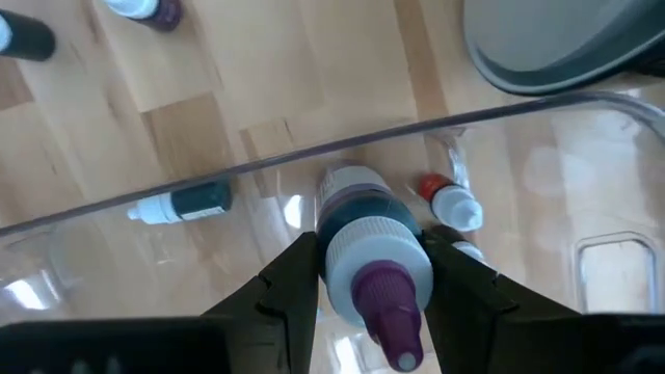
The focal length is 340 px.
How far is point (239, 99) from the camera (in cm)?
17.0
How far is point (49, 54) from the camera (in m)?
0.159
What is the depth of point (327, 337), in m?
0.208
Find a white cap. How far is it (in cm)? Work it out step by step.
Pixel: (455, 207)
Edge pixels: (435, 196), (482, 220)
Apparent size = √((482 − 435)² + (220 − 196)²) = 53 px
Real size ≈ 2.3 cm
Distance = focal length × real size ÷ apparent size = 340 × 2.3 ÷ 53 = 14.8 cm
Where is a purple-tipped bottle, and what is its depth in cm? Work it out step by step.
Pixel: (381, 286)
Edge pixels: (367, 328), (416, 304)
Apparent size = √((416 − 367)² + (328 − 304)²) = 55 px
Real size ≈ 1.2 cm
Distance = focal length × real size ÷ apparent size = 340 × 1.2 ÷ 55 = 7.4 cm
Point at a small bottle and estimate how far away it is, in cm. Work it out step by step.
Pixel: (194, 203)
Edge pixels: (176, 191), (183, 220)
Apparent size = √((183 − 176)² + (220 − 191)²) = 30 px
Real size ≈ 1.5 cm
Distance = focal length × real size ÷ apparent size = 340 × 1.5 ÷ 30 = 17.0 cm
